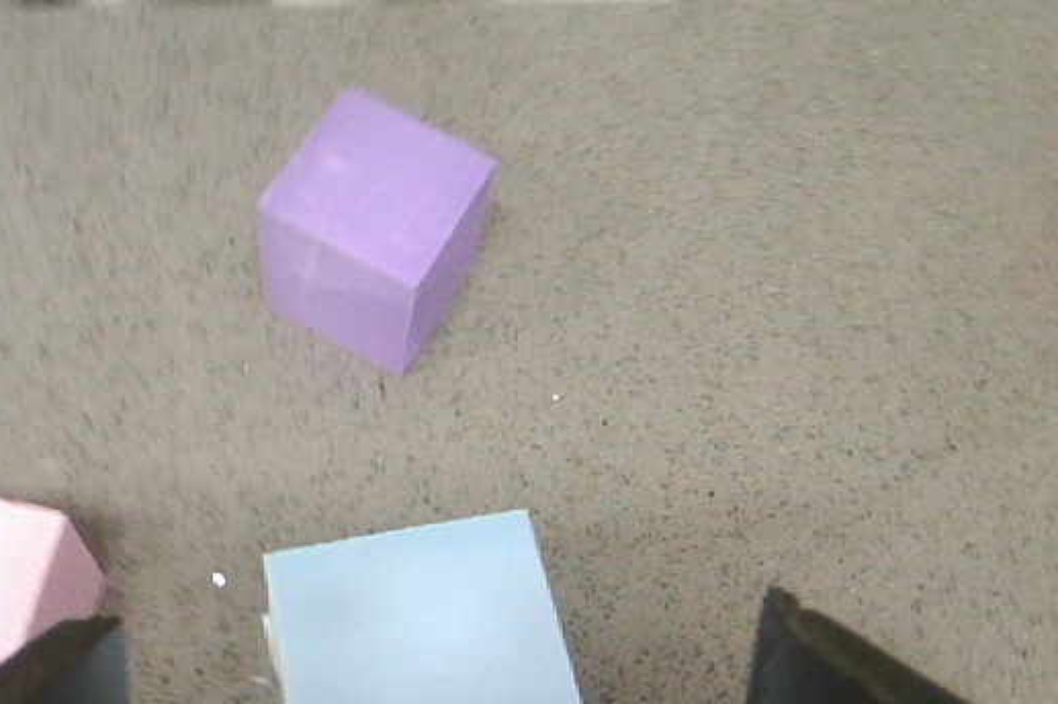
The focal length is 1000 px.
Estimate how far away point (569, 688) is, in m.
0.207
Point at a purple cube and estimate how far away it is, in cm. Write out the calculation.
Pixel: (375, 213)
Edge pixels: (315, 329), (423, 122)
Apparent size = √((423 − 315)² + (329 − 122)²) = 233 px
True size ≈ 8.1 cm
Depth = focal length × true size ÷ apparent size = 1000 × 8.1 ÷ 233 = 34.8 cm
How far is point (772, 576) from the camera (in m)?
0.353
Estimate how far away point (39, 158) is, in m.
0.393
